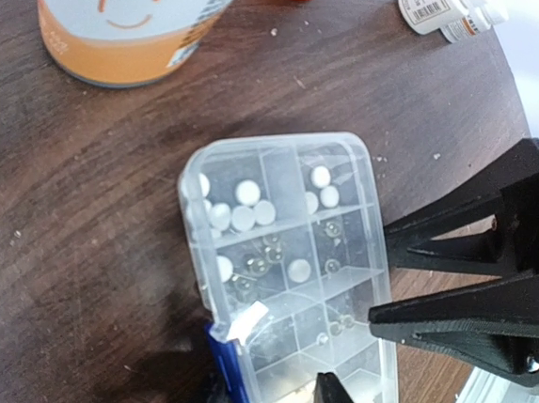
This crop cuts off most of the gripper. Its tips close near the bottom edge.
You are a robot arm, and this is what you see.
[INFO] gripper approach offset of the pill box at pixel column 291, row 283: 2.7 centimetres
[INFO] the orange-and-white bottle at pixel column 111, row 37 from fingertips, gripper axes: Left by 3.5 centimetres, up by 10.1 centimetres and forward by 0.4 centimetres
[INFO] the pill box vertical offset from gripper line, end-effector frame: Up by 2.4 centimetres
